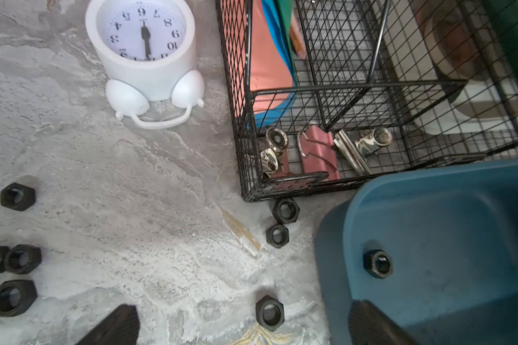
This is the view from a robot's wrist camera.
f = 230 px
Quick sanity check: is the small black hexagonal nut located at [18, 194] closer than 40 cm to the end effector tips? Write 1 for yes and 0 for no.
1
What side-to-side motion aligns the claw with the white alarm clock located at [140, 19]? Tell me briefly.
Something like 8.9 cm left.
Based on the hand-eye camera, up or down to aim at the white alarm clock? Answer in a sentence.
That's a move up.
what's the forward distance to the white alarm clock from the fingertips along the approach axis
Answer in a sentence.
I'd say 17.6 cm.
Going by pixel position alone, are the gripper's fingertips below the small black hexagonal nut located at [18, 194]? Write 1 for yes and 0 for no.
1.
